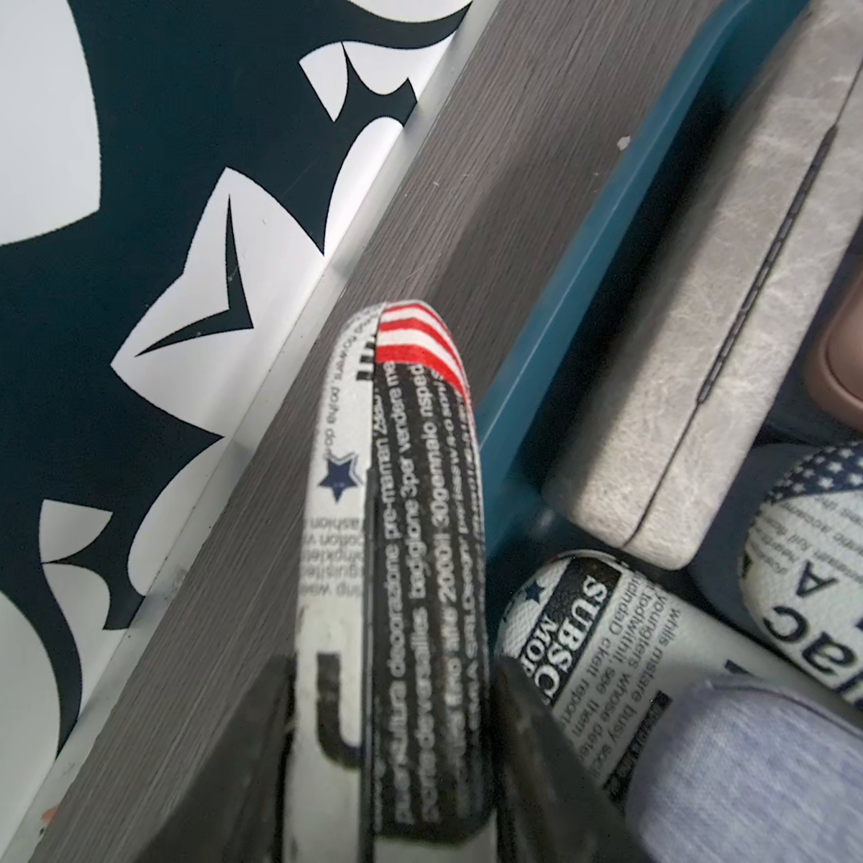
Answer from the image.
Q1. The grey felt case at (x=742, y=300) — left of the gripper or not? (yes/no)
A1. no

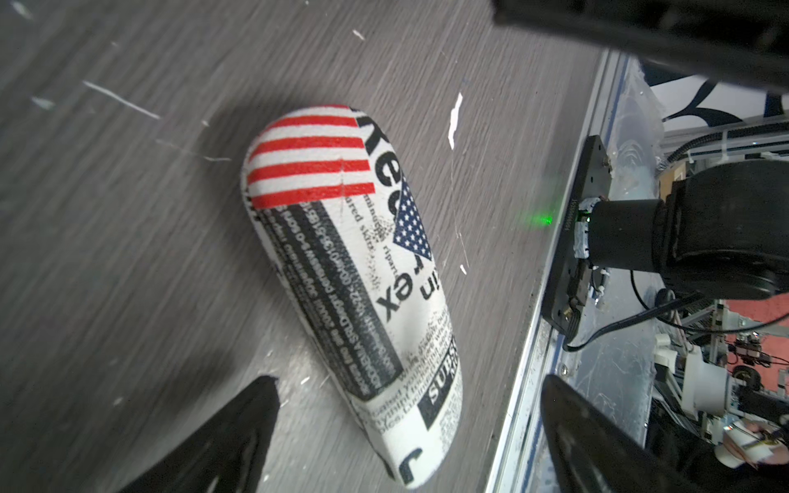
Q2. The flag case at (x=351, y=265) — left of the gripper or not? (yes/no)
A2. yes

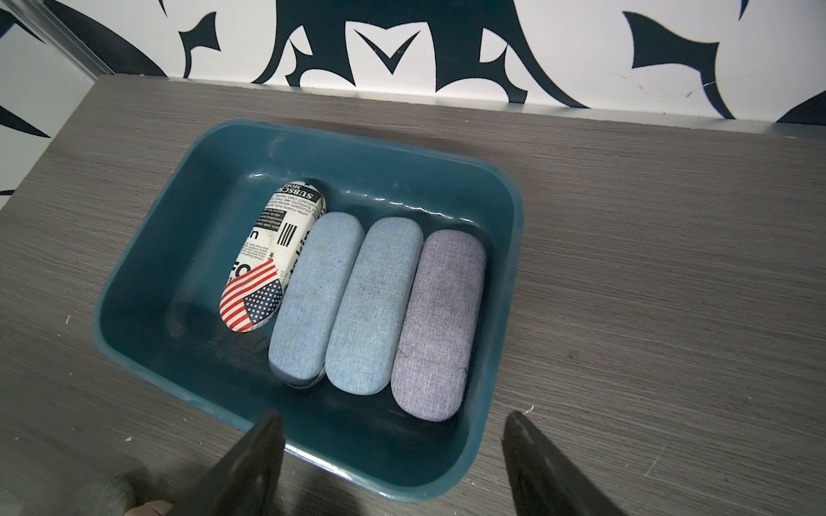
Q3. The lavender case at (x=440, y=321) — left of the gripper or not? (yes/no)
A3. no

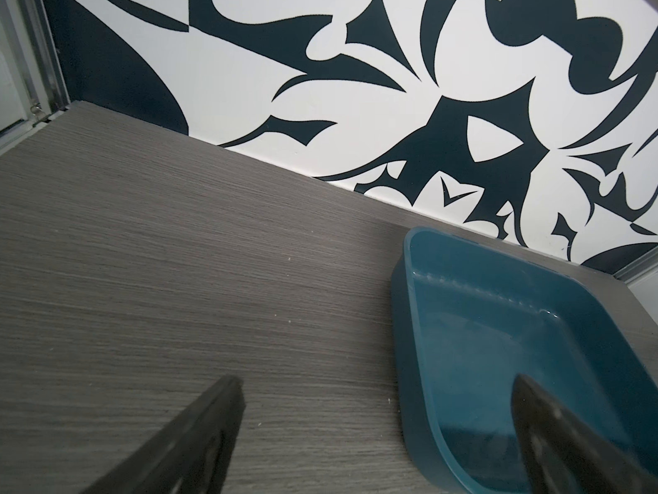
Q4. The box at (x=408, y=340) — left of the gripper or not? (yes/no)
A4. no

